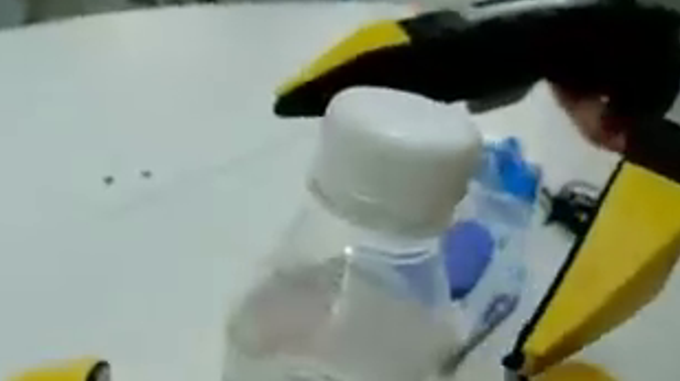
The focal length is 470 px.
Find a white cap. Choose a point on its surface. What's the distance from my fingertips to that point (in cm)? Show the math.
Where the fingertips would meet: pixel (286, 347), depth ≈ 12.4 cm
White cap: pixel (390, 153), depth ≈ 8.2 cm
Forward = object depth - fingertip depth = 8.2 - 12.4 = -4.2 cm
Right of the fingertips ≈ 1.9 cm
Down from the fingertips ≈ -5.3 cm
Total distance = √(forward² + right² + down²) = √((-4.2)² + 1.9² + (-5.3)²) = 7.0 cm
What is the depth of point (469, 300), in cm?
30.0
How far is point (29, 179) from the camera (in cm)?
34.4
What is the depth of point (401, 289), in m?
0.093
